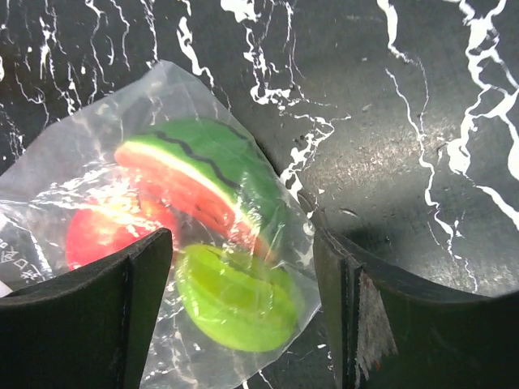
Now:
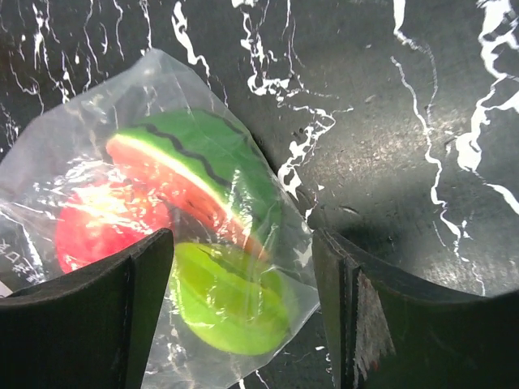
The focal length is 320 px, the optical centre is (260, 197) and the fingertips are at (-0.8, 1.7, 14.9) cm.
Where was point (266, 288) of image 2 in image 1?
[274, 285]
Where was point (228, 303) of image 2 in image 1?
[237, 301]
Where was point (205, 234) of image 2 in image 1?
[209, 237]
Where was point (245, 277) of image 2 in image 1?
[253, 275]
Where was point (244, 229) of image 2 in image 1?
[252, 228]
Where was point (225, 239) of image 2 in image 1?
[235, 237]
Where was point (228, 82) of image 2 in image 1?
[232, 92]
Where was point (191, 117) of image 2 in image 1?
[199, 124]
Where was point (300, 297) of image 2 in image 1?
[307, 294]
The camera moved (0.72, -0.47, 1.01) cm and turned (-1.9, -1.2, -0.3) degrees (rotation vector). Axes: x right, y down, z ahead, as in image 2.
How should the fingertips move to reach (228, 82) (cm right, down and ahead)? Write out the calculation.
Match in image 1: (232, 92)
Lens distortion: small
Without the rotation = (232, 92) rotated by (1.9, 1.2, 0.3) degrees = (239, 80)
Parallax in x = 239 − 228 = 11 px
Pixels from centre = 239 − 260 = -21 px
Depth = (focal length × move right − pixels from centre × move ahead) / parallax = (320 × 0.72 − (-21) × 1.01) / 11 = (230.4 − (-21.21)) / 11 = 251.61 / 11 = 22.9 cm
Right of the camera = (x − centre x) × depth / focal length = (228 − 260) × 22.9 / 320 = -2.3 cm
Down from the camera = (y − centre y) × depth / focal length = (82 − 197) × 22.9 / 320 = -8.2 cm
From the fingertips = (right, down, depth) − fingertips = (-2.3, -8.2, 22.9) − (-0.8, 1.7, 14.9) = (-1.5, -9.9, 8.0) cm
Is that point where the fingertips would close? no
